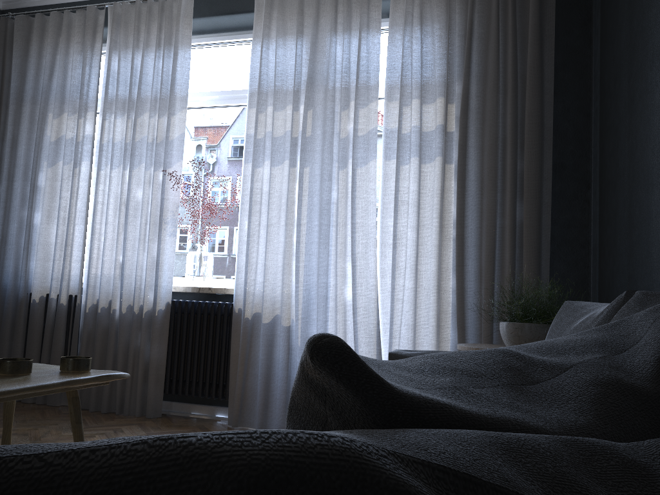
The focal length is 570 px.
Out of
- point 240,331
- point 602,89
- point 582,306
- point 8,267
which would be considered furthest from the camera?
point 8,267

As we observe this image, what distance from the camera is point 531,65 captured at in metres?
3.15

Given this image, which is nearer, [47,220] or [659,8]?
[659,8]

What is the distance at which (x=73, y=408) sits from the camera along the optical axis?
4.46 ft

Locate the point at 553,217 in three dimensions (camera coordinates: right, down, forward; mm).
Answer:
(1267, -222, 3242)

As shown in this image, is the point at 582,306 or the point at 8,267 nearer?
the point at 582,306

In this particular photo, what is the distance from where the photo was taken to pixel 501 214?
124 inches

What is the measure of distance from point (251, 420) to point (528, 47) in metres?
2.66

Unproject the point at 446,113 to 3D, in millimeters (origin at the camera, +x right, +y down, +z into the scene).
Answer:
(665, -816, 3248)

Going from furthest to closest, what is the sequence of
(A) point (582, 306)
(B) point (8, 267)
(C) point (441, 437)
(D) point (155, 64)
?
(B) point (8, 267) > (D) point (155, 64) > (A) point (582, 306) > (C) point (441, 437)

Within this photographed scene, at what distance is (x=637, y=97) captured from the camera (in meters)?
2.26

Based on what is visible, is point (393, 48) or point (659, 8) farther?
point (393, 48)

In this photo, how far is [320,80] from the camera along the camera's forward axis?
352 centimetres

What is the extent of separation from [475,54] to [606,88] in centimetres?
75

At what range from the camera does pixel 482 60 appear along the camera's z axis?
3.27 meters

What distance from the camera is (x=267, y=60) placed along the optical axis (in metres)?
3.60

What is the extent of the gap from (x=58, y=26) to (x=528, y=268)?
364 centimetres

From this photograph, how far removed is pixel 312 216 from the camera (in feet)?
11.2

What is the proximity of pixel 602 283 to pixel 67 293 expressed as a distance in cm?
329

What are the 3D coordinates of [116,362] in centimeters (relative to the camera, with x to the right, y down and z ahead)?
(-138, 69, 370)

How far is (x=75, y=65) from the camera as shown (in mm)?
4036

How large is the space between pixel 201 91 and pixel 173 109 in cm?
52

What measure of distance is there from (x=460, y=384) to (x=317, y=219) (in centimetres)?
299
